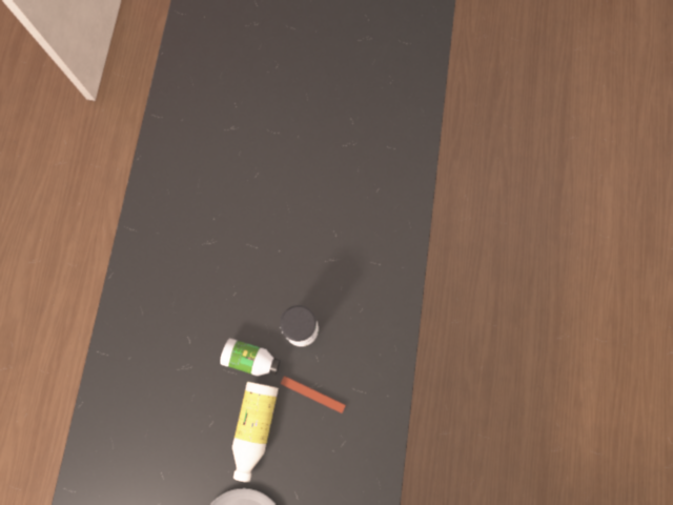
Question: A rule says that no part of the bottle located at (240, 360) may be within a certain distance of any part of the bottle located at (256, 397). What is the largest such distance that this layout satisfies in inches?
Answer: 0.6 in.

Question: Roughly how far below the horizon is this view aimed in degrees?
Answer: 77°.

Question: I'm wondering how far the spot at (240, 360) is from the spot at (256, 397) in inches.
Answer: 3.0 in.

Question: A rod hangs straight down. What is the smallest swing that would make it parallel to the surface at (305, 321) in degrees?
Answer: 90°.

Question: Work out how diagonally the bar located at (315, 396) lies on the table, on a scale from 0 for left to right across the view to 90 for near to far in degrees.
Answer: 25°.

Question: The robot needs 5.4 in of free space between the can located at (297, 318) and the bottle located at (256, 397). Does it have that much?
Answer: No.

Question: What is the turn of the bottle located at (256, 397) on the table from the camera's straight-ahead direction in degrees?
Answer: 10°.

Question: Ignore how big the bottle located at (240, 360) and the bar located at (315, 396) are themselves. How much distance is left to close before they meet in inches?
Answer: 0.6 in.

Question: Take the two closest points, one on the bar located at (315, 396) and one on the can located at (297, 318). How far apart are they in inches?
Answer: 2.5 in.

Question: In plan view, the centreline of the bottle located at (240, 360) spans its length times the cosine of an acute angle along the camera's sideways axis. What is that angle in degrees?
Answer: 17°.

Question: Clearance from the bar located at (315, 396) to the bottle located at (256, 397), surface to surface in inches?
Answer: 0.4 in.

